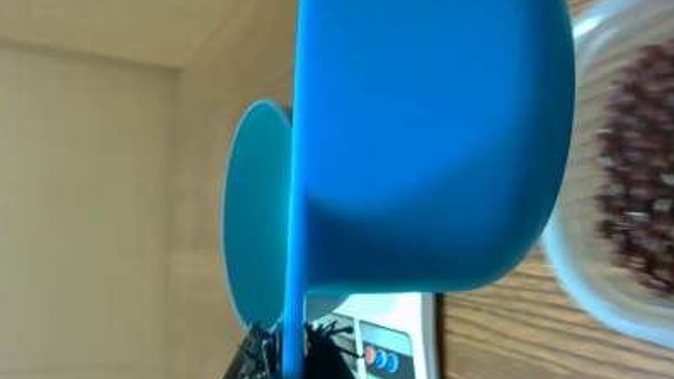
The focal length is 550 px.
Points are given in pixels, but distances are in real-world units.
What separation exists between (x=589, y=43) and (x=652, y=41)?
0.02 meters

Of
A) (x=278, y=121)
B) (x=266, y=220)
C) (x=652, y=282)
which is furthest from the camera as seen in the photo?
(x=266, y=220)

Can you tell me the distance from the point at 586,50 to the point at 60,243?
3.545 ft

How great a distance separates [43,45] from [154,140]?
28.1cm

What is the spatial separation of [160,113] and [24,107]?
0.26 m

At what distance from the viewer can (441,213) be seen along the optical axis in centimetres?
9.5

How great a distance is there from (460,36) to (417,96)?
0.51 inches

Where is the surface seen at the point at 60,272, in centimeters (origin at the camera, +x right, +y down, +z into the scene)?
(-54.5, 16.4, 106.2)

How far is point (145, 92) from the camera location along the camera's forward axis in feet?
3.71

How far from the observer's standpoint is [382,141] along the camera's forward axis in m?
0.09

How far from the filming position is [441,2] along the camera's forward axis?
0.09m

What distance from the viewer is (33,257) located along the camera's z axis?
3.413ft

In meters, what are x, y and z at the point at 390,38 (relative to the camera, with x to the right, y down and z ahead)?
(0.009, -0.026, 0.092)

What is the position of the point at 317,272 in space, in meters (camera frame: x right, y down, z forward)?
(-0.004, 0.014, 0.096)

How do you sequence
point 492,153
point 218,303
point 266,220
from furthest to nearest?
point 218,303
point 266,220
point 492,153

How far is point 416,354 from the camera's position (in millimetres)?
364

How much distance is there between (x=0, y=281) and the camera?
1.02 meters

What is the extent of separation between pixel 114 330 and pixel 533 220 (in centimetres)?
115.1

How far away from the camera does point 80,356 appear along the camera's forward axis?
3.545 feet

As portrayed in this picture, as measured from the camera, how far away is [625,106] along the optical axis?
208mm

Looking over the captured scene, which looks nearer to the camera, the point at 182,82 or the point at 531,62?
the point at 531,62

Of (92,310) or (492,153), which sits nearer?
(492,153)

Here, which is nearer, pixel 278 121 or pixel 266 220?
pixel 278 121
